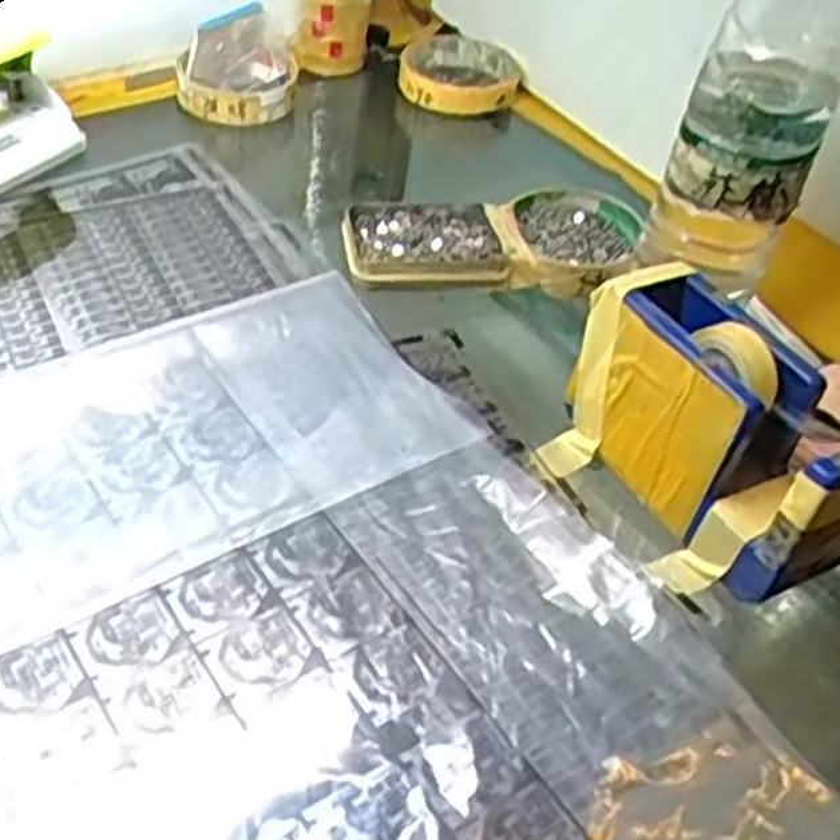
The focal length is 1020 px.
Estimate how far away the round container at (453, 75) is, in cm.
73.5
